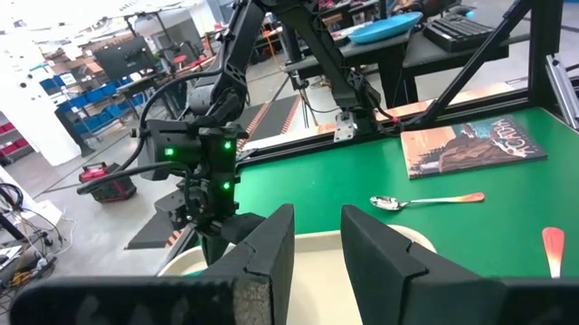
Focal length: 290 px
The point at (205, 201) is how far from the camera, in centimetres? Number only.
39.0
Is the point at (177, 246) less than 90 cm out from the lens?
Yes
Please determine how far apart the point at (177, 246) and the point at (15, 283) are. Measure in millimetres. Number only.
2905
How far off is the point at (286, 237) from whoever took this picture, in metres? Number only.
0.079
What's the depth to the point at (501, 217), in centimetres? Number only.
51.7
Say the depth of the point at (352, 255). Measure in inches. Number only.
3.6
